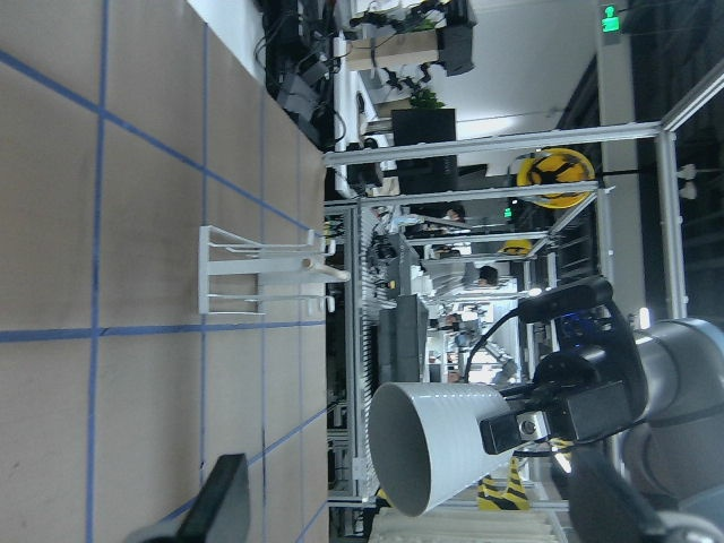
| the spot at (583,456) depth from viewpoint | 5.4 inches. |
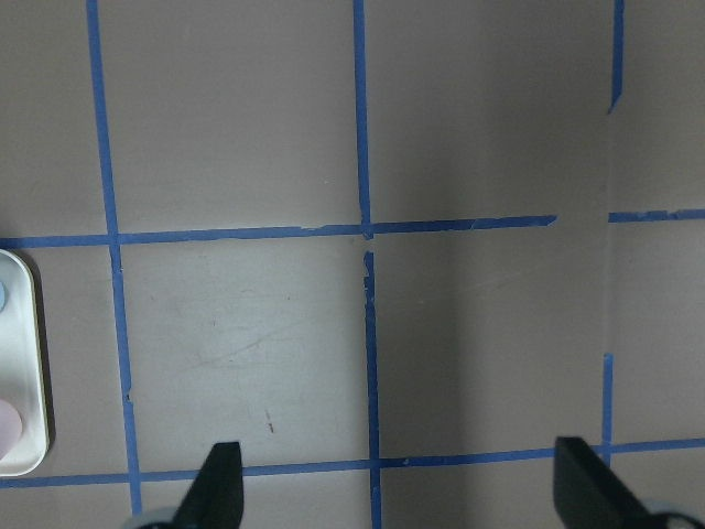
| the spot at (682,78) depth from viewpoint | 19.2 inches. |
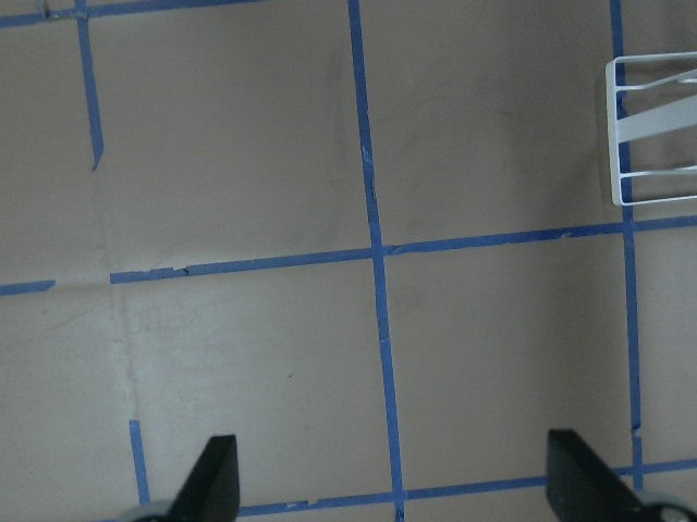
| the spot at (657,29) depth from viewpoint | 17.9 inches. |
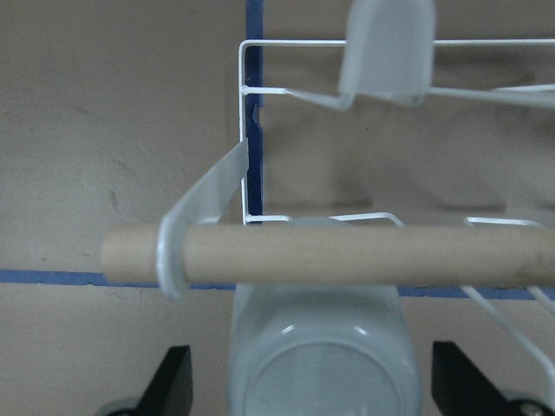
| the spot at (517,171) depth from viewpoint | 9.8 inches. |
